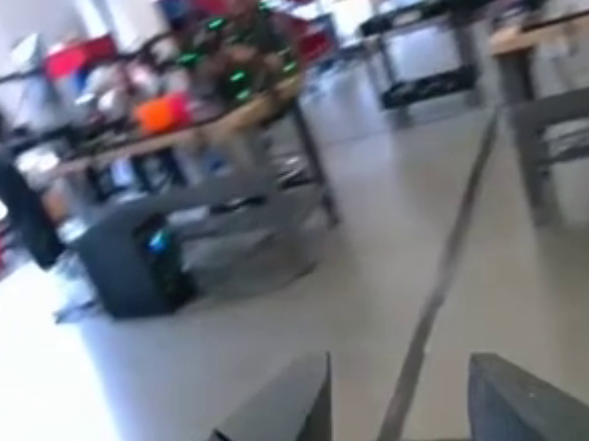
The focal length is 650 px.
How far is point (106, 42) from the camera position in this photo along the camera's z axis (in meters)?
4.027

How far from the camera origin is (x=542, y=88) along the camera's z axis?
2903 millimetres

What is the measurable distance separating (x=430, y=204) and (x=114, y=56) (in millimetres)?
2037

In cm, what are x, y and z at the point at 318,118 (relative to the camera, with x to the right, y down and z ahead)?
(22.0, -87.8, 572.2)

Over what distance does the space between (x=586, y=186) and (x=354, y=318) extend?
52.30 inches

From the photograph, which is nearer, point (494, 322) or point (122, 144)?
point (494, 322)

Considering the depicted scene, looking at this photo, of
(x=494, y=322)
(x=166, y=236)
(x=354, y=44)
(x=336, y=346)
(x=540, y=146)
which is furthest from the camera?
(x=354, y=44)

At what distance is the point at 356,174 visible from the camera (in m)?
4.530

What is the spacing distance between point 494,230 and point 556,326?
910 mm

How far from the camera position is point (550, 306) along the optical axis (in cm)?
224.2

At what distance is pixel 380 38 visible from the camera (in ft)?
16.567

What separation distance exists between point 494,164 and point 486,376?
3.841 metres

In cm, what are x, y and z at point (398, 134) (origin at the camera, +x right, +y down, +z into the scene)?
(82.6, -67.0, 511.9)

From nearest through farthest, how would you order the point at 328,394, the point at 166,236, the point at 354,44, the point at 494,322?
the point at 328,394
the point at 494,322
the point at 166,236
the point at 354,44

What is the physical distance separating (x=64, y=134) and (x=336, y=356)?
2.388 m

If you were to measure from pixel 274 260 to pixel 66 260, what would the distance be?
1.724 metres

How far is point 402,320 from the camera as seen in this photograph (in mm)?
2526

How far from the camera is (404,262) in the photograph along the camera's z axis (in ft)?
9.828

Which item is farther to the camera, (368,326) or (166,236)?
(166,236)

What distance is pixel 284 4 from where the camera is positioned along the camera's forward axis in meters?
3.953

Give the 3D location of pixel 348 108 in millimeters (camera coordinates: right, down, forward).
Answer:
(480, -964, 5697)

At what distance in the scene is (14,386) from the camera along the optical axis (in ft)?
10.724

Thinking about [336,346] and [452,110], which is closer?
[336,346]
